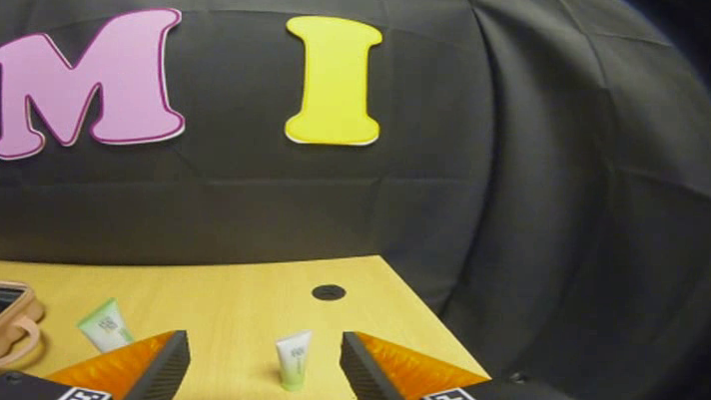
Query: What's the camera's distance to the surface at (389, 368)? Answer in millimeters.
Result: 104 mm
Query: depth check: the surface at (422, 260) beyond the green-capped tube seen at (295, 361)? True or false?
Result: true
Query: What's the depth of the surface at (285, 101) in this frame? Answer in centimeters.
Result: 43.8 cm
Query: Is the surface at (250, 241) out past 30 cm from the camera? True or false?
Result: true
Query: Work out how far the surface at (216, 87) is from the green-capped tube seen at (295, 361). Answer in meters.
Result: 0.421 m
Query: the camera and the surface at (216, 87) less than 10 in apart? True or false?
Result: false
